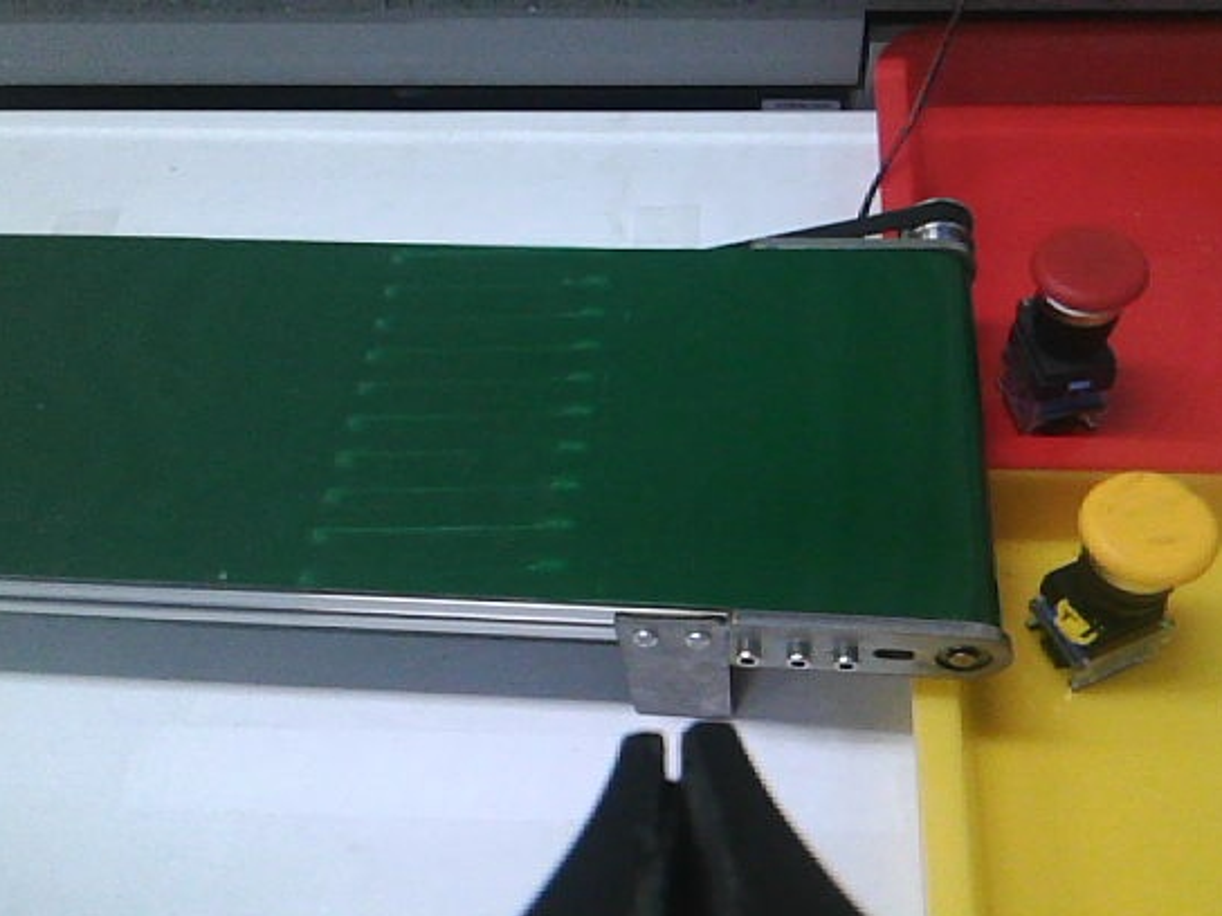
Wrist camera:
Q: If the robot kept only the left half of the image, would the part of the adjoining yellow plastic tray at pixel (1162,843) still be visible?
(1) no (2) yes
A: (1)
Q: If the image is covered over from the top downward, is the red button at pixel (1088,270) hidden before the yellow button at pixel (1148,533)?
(1) no (2) yes
A: (2)
